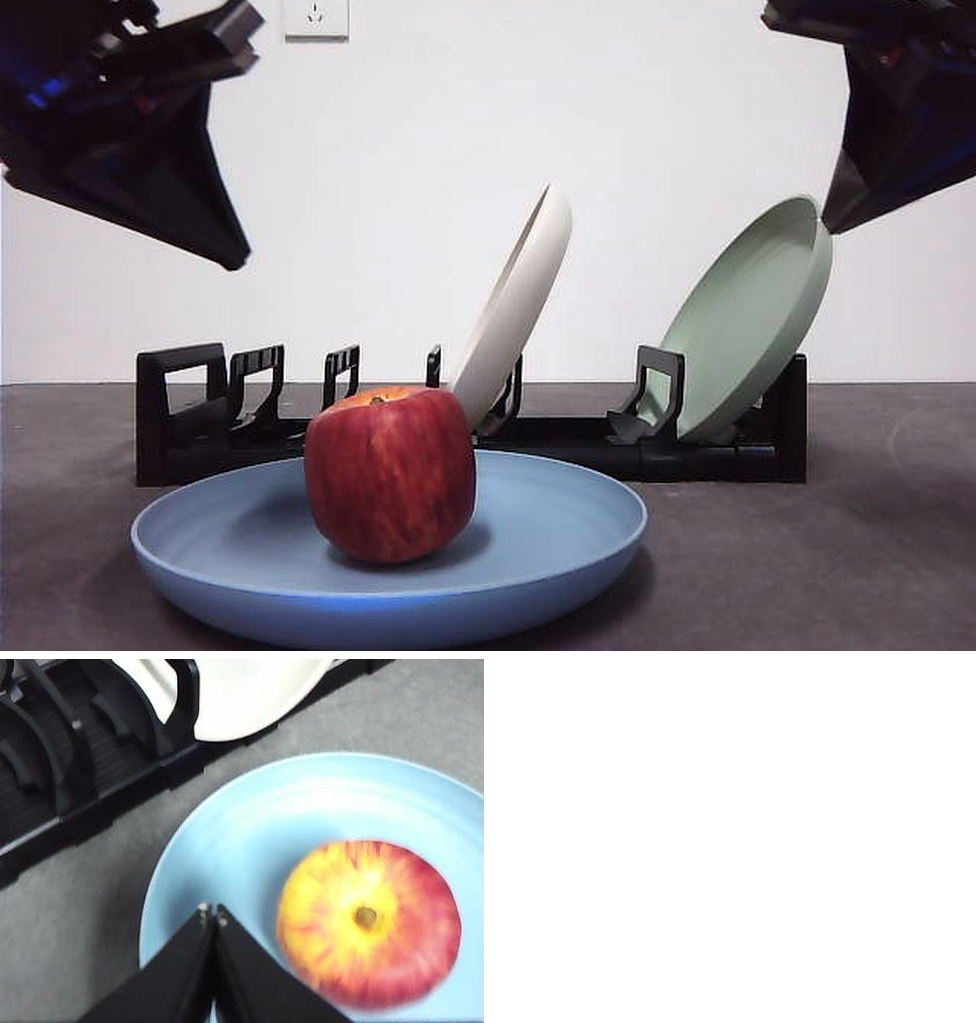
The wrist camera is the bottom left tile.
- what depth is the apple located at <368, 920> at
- 22.4cm
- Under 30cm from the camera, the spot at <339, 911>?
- Yes
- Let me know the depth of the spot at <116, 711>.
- 31.1cm
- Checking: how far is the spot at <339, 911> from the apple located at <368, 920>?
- 1.2cm
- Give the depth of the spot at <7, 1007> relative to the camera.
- 24.6cm
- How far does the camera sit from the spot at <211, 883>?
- 26.9cm
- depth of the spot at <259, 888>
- 27.1cm
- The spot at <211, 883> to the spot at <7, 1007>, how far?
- 11.2cm
